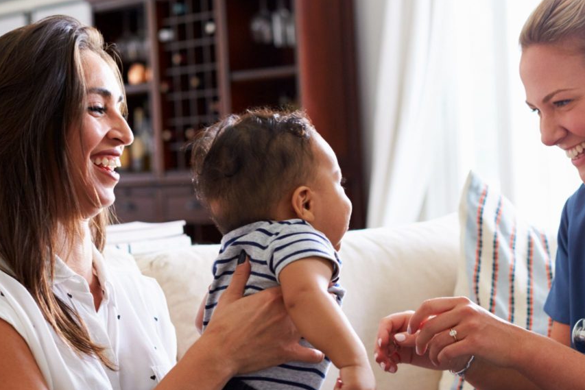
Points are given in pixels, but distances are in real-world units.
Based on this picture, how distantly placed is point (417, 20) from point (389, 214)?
2.48ft

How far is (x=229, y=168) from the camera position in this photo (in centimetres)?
136

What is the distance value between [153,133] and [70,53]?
10.5 feet

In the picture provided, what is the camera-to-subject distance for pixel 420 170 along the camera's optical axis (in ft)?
11.7

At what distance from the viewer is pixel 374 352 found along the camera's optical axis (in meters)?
1.92

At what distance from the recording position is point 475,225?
6.74 ft

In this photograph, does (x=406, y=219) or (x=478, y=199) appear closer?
(x=478, y=199)

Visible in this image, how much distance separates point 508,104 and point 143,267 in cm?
179

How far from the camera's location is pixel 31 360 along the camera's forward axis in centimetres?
119

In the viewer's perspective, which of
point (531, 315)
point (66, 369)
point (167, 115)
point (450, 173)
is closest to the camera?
point (66, 369)

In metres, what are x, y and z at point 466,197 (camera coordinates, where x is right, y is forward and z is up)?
(0.41, 2.09, 0.00)

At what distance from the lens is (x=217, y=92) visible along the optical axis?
13.9 ft

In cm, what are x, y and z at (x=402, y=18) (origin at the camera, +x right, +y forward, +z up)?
(44, 358, 70)

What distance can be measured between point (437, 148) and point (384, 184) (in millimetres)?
257

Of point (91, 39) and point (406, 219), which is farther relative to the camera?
point (406, 219)

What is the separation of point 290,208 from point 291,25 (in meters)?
2.77

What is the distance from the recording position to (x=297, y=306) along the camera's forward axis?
1.23 metres

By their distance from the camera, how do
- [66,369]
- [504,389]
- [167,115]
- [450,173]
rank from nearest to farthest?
[66,369]
[504,389]
[450,173]
[167,115]

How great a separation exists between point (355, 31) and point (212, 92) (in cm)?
74

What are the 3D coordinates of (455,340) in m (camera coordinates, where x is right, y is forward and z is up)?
(0.24, 1.32, -0.21)

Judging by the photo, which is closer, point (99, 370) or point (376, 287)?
point (99, 370)

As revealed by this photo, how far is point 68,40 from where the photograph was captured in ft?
4.41

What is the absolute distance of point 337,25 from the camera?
397 cm
